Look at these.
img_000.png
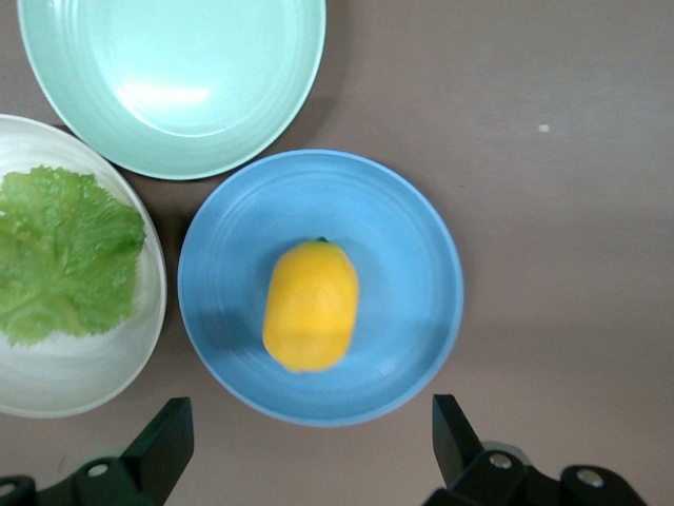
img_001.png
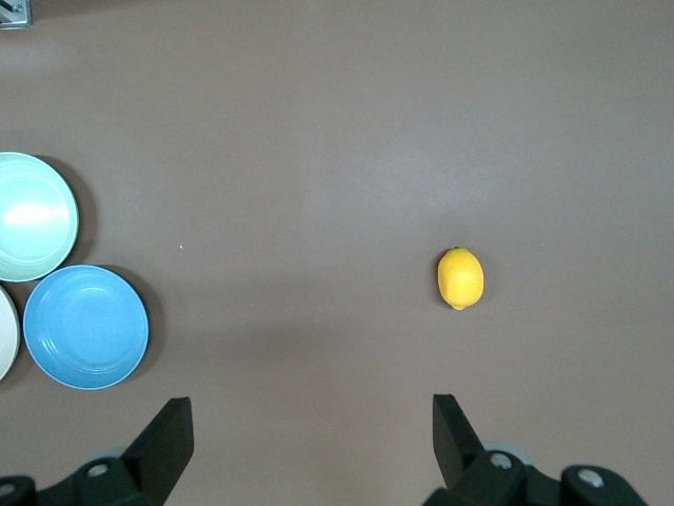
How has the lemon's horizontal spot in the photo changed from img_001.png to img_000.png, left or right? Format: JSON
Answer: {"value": "left"}
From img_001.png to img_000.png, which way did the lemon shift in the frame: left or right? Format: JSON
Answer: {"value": "left"}
